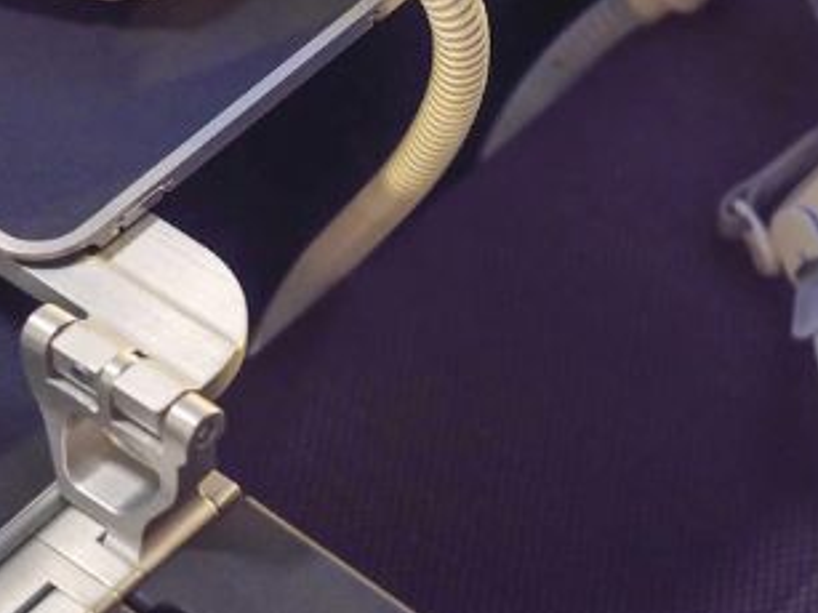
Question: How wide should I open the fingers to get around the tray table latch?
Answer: 4.3 cm

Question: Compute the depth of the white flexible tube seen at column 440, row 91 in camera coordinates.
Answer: 108.1 cm

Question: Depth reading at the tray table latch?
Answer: 98.3 cm

